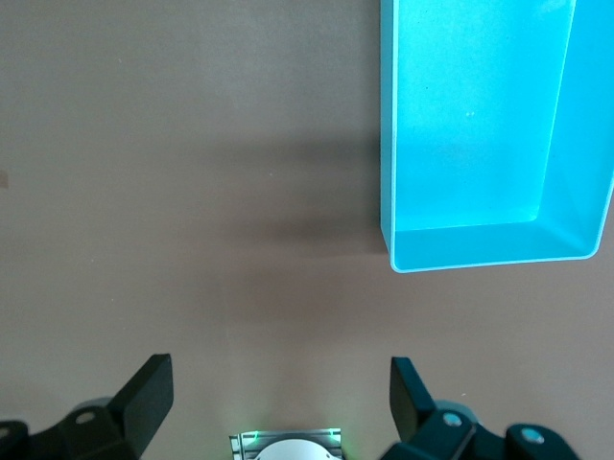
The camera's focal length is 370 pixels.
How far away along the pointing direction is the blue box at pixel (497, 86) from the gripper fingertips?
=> 30.7cm more.
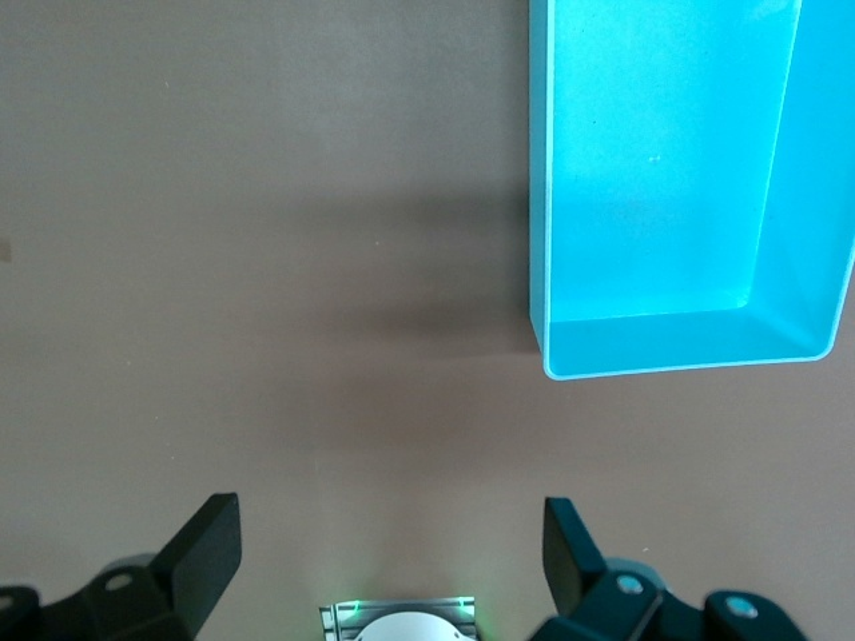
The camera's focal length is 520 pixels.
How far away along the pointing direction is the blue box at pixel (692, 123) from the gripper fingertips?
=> 30.8cm more.
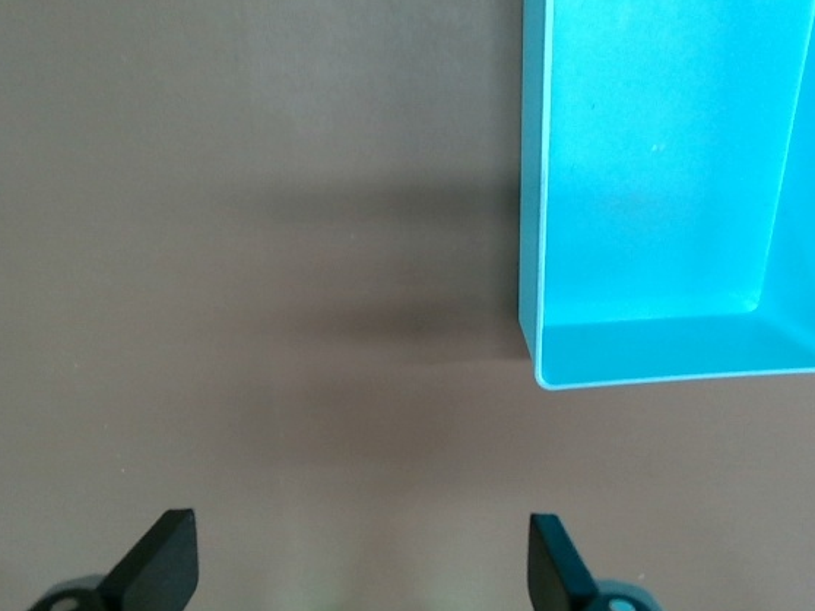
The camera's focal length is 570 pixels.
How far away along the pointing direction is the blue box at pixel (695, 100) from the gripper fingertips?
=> 30.5cm more.
